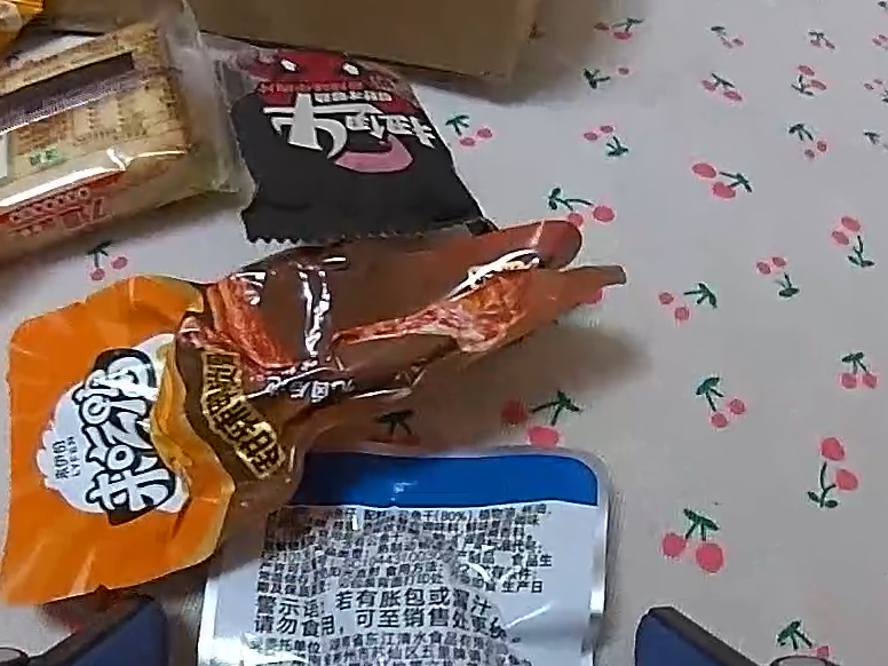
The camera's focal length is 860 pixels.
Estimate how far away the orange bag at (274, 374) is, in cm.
17.8
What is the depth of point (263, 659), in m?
0.150
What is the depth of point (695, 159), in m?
0.223
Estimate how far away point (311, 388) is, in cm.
16.1
